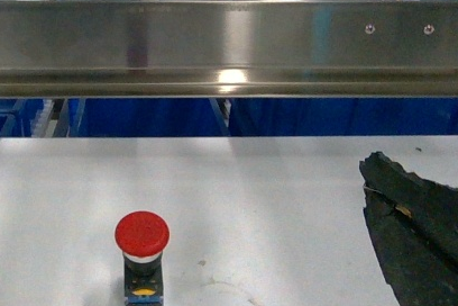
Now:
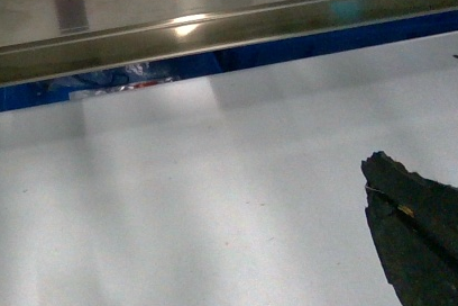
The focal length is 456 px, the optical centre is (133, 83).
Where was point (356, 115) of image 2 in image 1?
[333, 172]
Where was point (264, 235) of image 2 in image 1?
[252, 228]
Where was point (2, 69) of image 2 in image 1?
[97, 86]
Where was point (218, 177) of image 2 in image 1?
[225, 191]
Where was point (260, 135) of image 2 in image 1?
[260, 173]
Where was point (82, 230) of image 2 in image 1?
[125, 206]
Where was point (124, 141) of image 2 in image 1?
[162, 163]
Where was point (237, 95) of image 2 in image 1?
[247, 149]
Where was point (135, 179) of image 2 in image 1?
[166, 184]
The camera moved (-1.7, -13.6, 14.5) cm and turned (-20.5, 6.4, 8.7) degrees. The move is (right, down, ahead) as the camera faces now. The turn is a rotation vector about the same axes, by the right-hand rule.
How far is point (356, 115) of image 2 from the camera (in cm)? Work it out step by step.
In image 1: (333, 172)
Lens distortion: small
Without the rotation = (333, 172) rotated by (20.5, -6.4, -8.7) degrees = (274, -19)
Disparity in y = -19 - 115 = -134 px
Pixels from centre = -19 - 83 = -102 px
Depth = (focal length * move down - pixels from centre * move ahead) / disparity = (456 * (-13.6) - (-102) * 14.5) / (-134) = (-6201.6 - (-1479)) / (-134) = -4722.6 / (-134) = 35.2 cm
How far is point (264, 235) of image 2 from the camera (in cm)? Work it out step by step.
In image 1: (252, 228)
Lens distortion: small
Without the rotation = (252, 228) rotated by (20.5, -6.4, -8.7) degrees = (202, 45)
Disparity in y = 45 - 235 = -190 px
Pixels from centre = 45 - 83 = -38 px
Depth = (focal length * move down - pixels from centre * move ahead) / disparity = (456 * (-13.6) - (-38) * 14.5) / (-190) = (-6201.6 - (-551)) / (-190) = -5650.6 / (-190) = 29.7 cm
